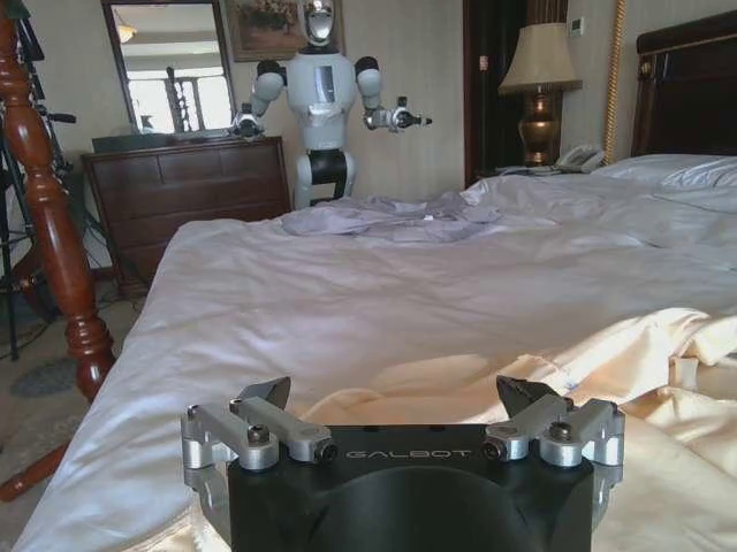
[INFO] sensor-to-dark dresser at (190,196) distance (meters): 2.88
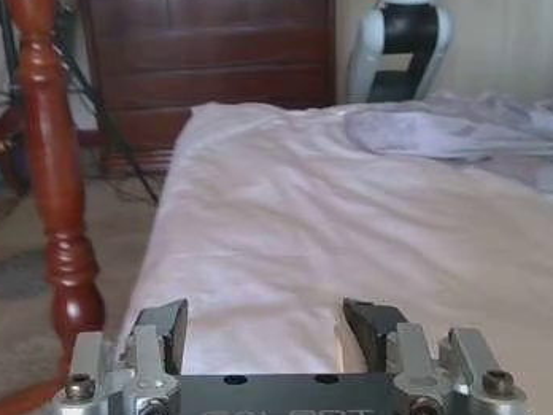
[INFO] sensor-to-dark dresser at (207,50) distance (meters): 2.89
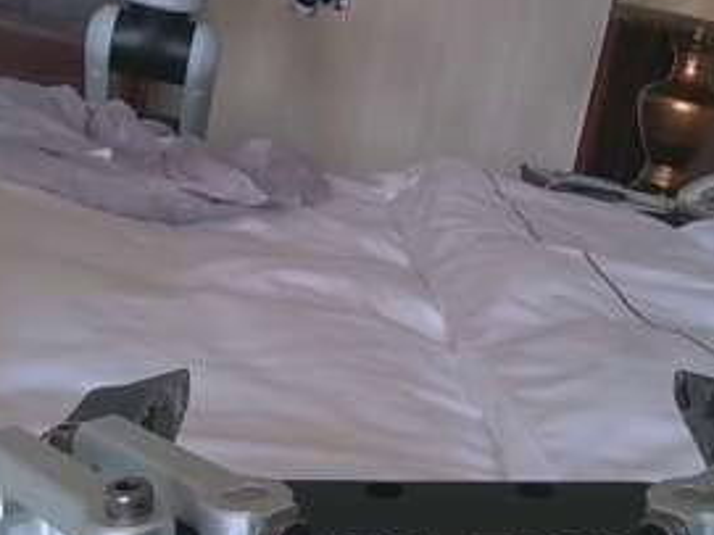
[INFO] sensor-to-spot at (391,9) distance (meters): 3.68
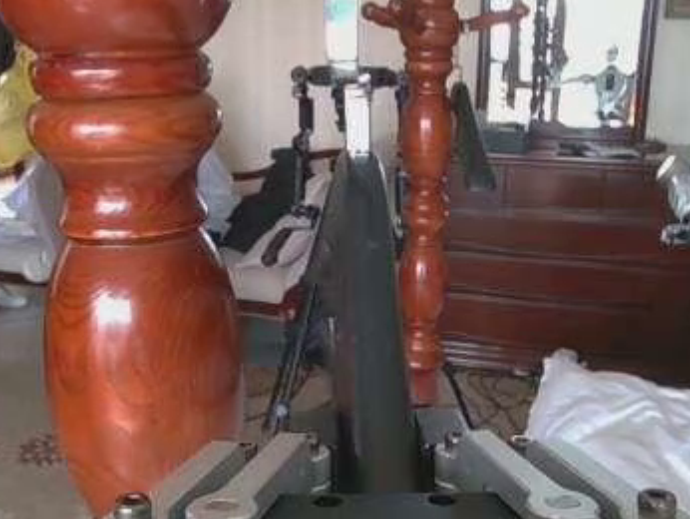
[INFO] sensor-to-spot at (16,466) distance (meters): 2.46
